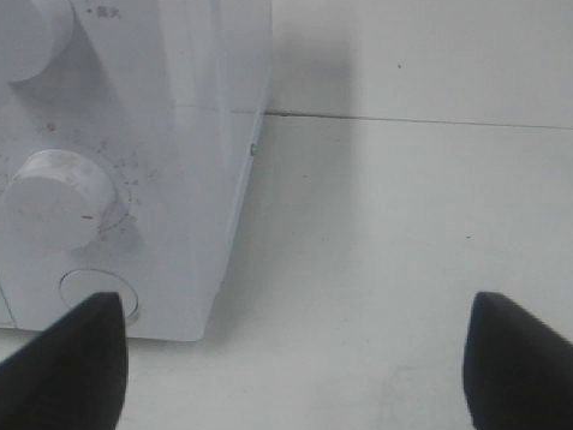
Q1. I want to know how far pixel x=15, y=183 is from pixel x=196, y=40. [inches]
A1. 3.4

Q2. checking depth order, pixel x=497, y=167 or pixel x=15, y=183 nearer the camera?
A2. pixel x=15, y=183

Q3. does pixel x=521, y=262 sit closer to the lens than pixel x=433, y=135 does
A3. yes

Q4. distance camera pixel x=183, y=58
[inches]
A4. 8.6

